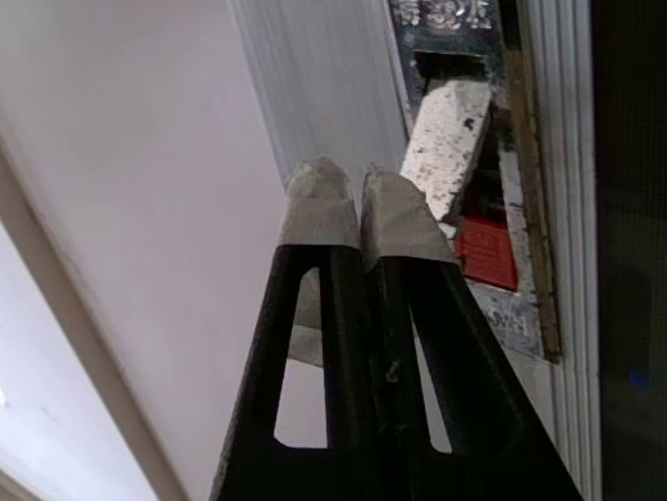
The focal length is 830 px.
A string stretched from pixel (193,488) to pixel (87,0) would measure 774 millimetres.
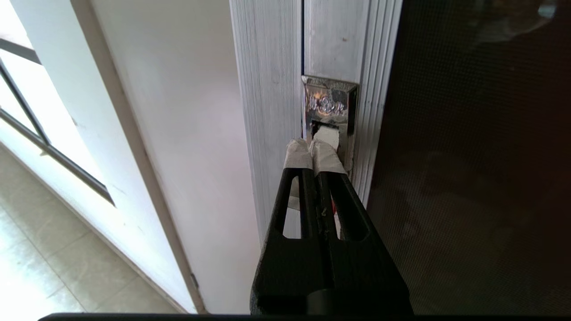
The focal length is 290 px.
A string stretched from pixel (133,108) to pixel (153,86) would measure 166 millimetres.
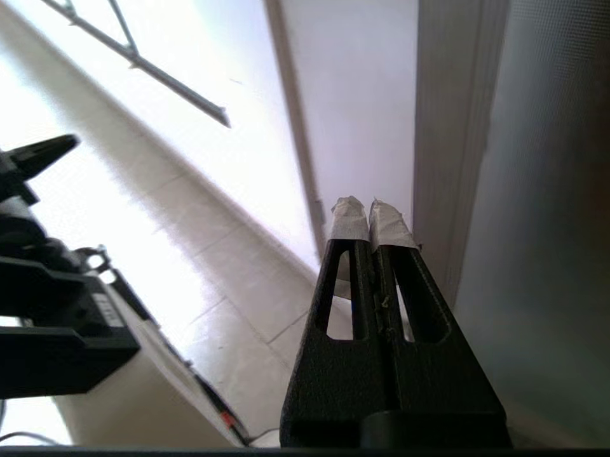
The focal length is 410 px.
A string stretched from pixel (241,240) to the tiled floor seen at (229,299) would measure 313 millimetres.
